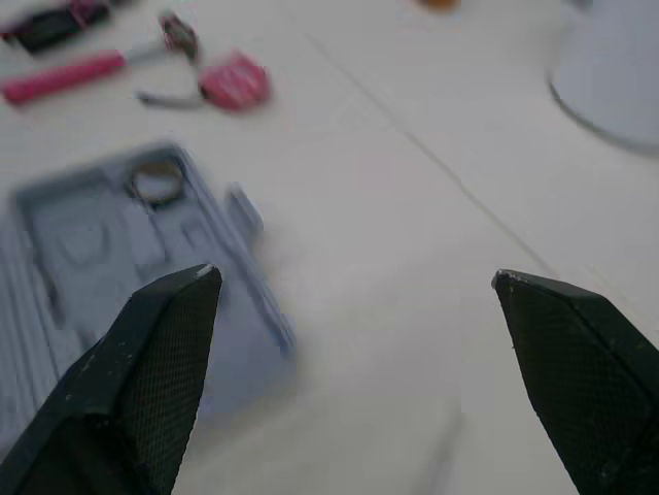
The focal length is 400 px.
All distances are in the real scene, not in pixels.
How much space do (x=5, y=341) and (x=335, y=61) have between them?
344 mm

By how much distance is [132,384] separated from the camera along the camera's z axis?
0.057 meters

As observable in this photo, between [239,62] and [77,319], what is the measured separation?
0.244 metres

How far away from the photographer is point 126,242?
0.253m

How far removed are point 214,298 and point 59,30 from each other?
419mm

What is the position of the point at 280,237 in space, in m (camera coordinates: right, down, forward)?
(-0.035, -0.009, 0.273)

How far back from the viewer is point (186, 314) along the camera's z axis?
0.077 metres

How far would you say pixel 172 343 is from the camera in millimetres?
70

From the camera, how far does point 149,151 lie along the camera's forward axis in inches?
11.49

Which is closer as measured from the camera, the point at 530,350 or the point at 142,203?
the point at 530,350

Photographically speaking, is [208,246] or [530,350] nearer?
[530,350]

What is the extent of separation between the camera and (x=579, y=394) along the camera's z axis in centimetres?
6.9

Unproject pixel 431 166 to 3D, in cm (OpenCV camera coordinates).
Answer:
(8.4, -7.0, 33.5)

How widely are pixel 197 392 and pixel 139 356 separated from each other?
1.03 inches

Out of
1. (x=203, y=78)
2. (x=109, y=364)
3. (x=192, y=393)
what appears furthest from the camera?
(x=203, y=78)

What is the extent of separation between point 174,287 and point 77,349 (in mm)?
177

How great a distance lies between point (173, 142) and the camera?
0.292m

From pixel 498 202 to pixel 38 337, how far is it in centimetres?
32.2

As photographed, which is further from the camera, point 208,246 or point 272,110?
point 272,110

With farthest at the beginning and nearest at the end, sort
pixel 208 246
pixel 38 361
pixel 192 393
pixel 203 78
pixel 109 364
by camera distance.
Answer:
1. pixel 203 78
2. pixel 208 246
3. pixel 38 361
4. pixel 192 393
5. pixel 109 364

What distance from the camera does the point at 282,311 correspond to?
0.798 feet

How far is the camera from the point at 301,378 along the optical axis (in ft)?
0.738

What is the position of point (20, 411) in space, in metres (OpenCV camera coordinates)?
(-0.149, 0.077, 0.189)
